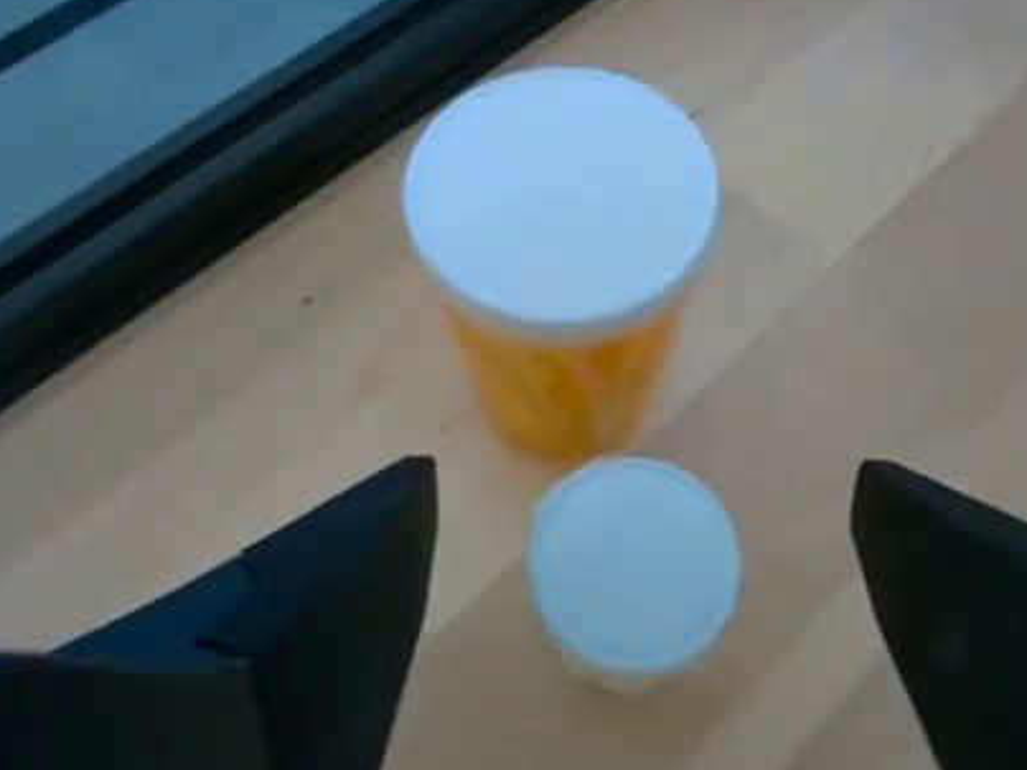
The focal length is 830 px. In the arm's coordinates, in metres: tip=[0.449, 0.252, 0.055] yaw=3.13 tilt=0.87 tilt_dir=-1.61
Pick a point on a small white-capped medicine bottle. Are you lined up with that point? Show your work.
Small white-capped medicine bottle: at (631, 573)
Where the gripper would land if lowered straight down: (645, 508)
Offset right in the picture ≈ -0.003 m
Offset up in the picture ≈ -0.010 m
Picture right, in the arm's axes = (cos(yaw), sin(yaw)) = (cos(3.13), sin(3.13)) = (-1.000, 0.012)
Picture up, in the arm's axes = (-sin(yaw), cos(yaw)) = (-0.012, -1.000)
Move = offset right × picture right + offset up × picture up = -0.003 × (-1.000, 0.012) + (-0.010) × (-0.012, -1.000) = (0.003, 0.010) m
Target = tip + move = (0.449, 0.252) + (0.003, 0.010) = (0.452, 0.262) m
Length of the move = √(0.003² + 0.010²) = 0.010 m
Lined up (within 0.02 m)? 0.010 < 0.02, so yes
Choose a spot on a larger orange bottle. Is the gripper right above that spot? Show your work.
Larger orange bottle: at (563, 245)
Where the gripper would land if lowered straight down: (645, 508)
Offset right in the picture ≈ -0.011 m
Offset up in the picture ≈ 0.034 m
Picture right, in the arm's axes = (cos(yaw), sin(yaw)) = (cos(3.13), sin(3.13)) = (-1.000, 0.012)
Picture up, in the arm's axes = (-sin(yaw), cos(yaw)) = (-0.012, -1.000)
Move = offset right × picture right + offset up × picture up = -0.011 × (-1.000, 0.012) + 0.034 × (-0.012, -1.000) = (0.011, -0.034) m
Target = tip + move = (0.449, 0.252) + (0.011, -0.034) = (0.460, 0.218) m
Length of the move = √(0.011² + (-0.034)²) = 0.036 m
Lined up (within 0.02 m)? 0.036 ≥ 0.02, so no
